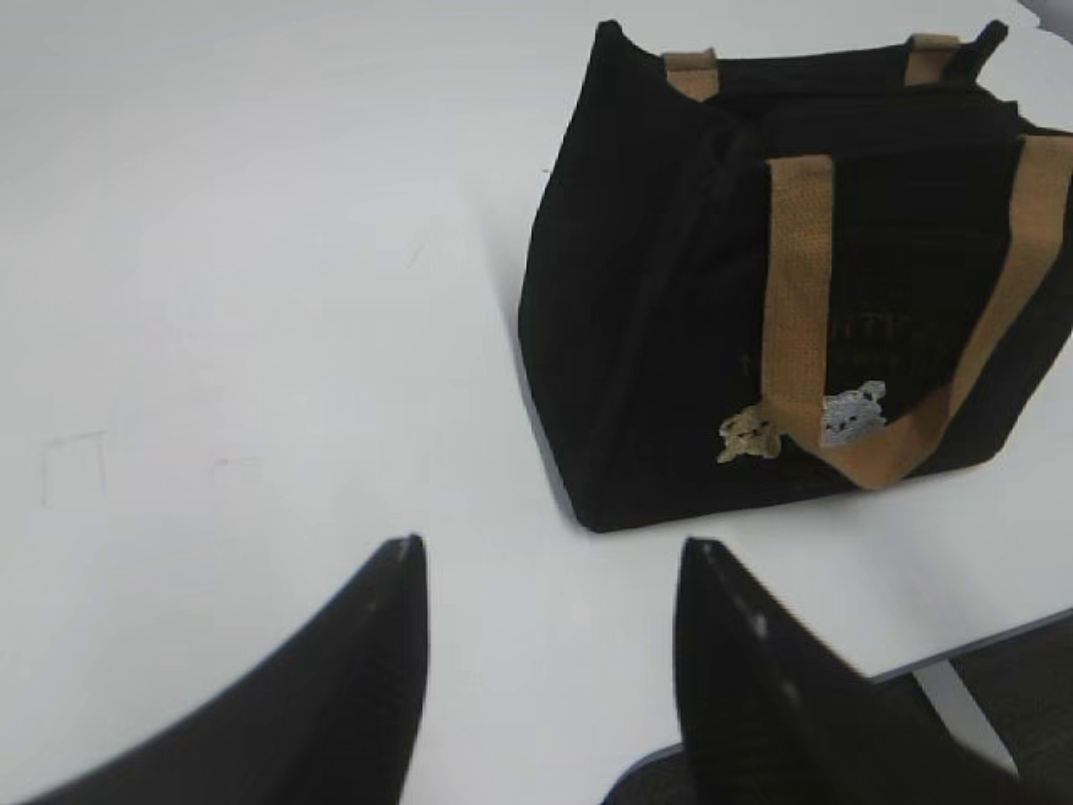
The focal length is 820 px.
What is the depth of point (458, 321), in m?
0.554
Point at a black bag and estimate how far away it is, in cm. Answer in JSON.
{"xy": [671, 302], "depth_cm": 35.4}
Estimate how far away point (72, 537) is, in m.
0.430
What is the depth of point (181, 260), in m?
0.581
